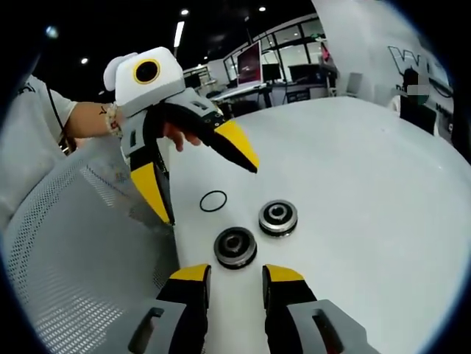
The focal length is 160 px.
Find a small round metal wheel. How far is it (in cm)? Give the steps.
Location: (234, 245)
Endpoints: (216, 257), (254, 238)
Span in pixels = √((254 − 216)² + (257 − 238)²) = 42 px
Physical span ≈ 4.1 cm
Distance = focal length × physical span / span in pixels = 160 × 4.1 / 42 = 15.6 cm
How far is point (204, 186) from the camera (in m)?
0.264
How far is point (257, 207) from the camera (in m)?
0.198
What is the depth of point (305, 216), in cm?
16.9
